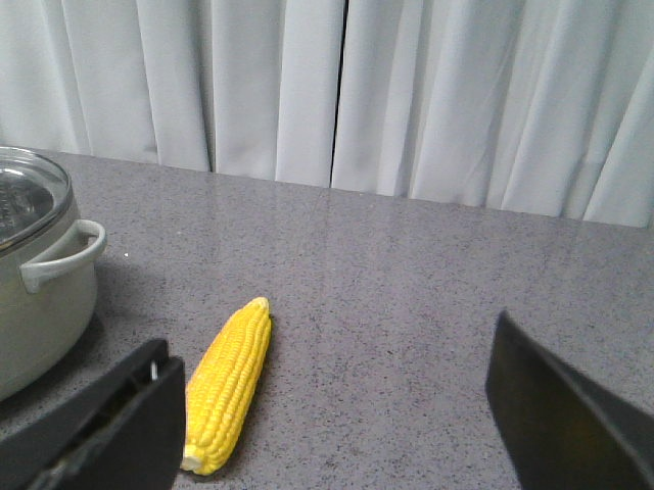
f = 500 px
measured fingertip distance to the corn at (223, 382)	282mm.
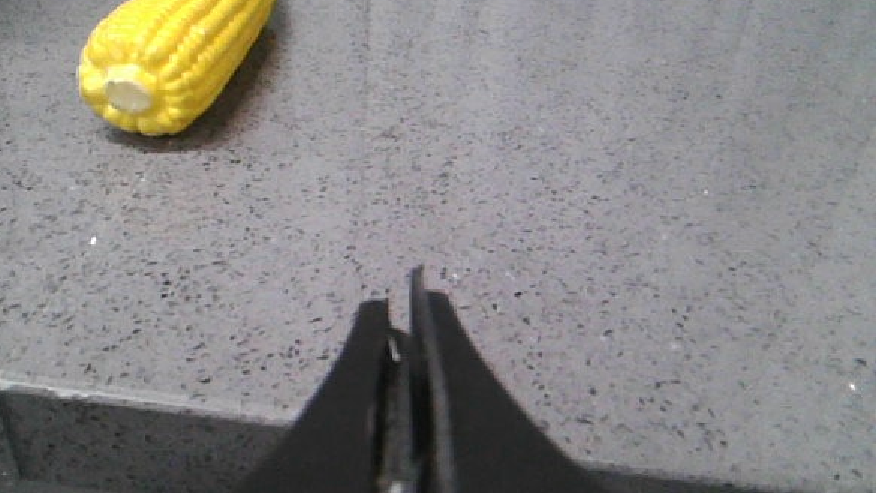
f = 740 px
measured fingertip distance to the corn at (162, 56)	188mm.
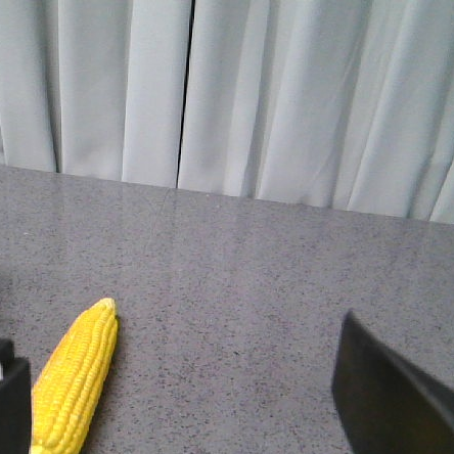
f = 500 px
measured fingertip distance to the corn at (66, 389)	277mm.
